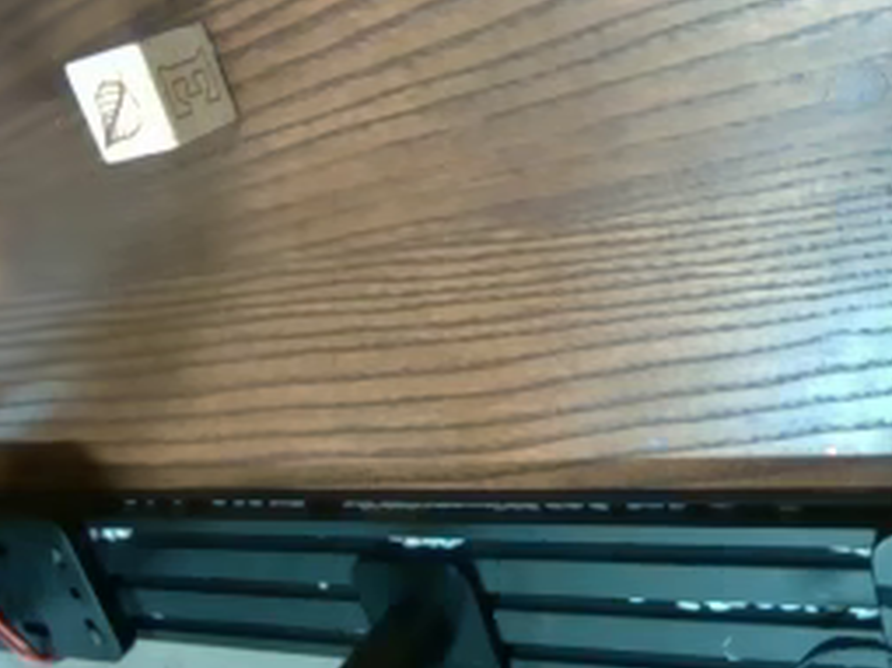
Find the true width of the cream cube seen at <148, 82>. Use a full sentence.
The real width of the cream cube seen at <148, 82> is roughly 1.6 inches.
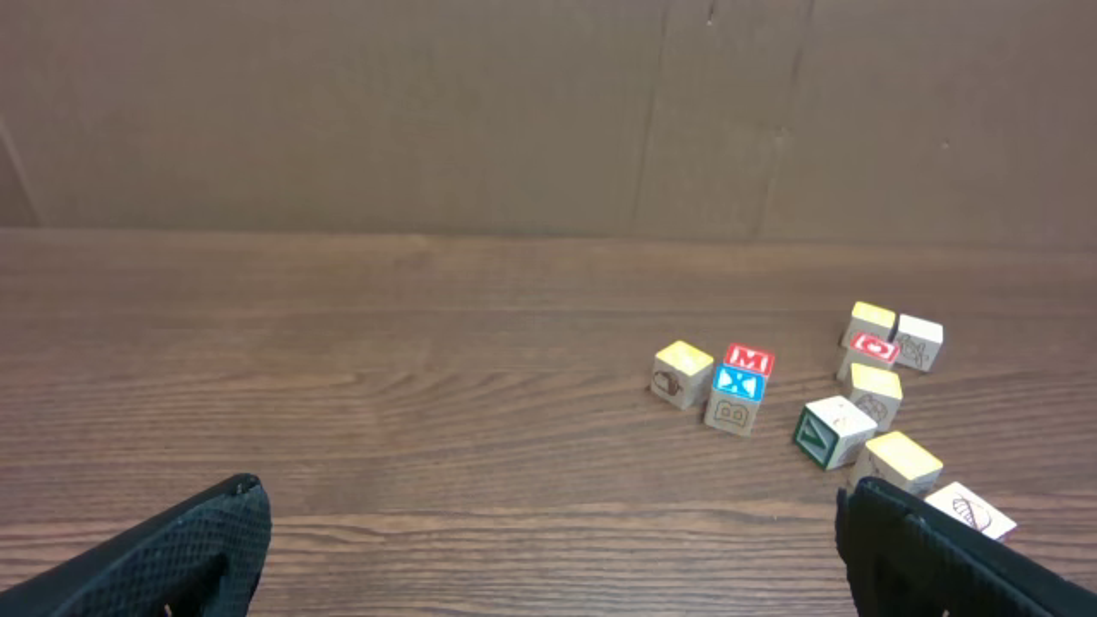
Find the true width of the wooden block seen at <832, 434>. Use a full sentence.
The real width of the wooden block seen at <832, 434> is roughly 1.5 inches.
